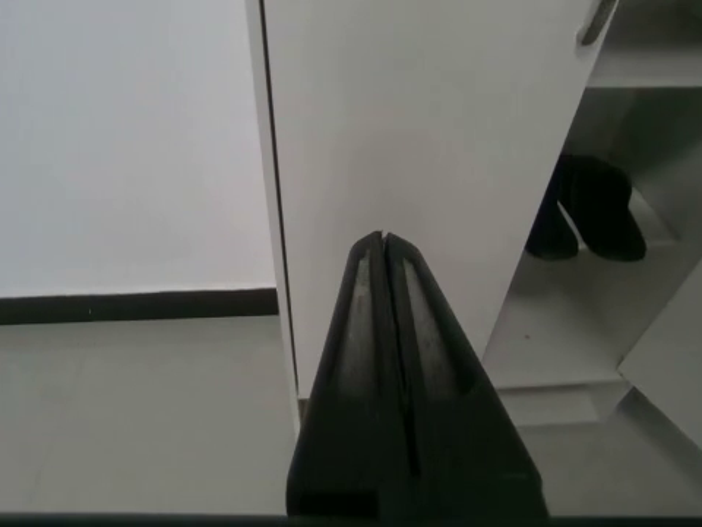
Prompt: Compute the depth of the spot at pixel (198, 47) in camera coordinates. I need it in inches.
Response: The spot at pixel (198, 47) sits about 25.7 inches away.

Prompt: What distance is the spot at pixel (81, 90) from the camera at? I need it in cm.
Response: Its depth is about 68.1 centimetres.

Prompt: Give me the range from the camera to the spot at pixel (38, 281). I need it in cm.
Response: About 92.7 centimetres.

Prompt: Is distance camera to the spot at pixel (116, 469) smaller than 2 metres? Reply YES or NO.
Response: YES

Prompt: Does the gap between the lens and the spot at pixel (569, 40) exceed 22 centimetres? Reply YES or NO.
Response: YES

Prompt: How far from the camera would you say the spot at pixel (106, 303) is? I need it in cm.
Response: Estimated at 97.1 centimetres.

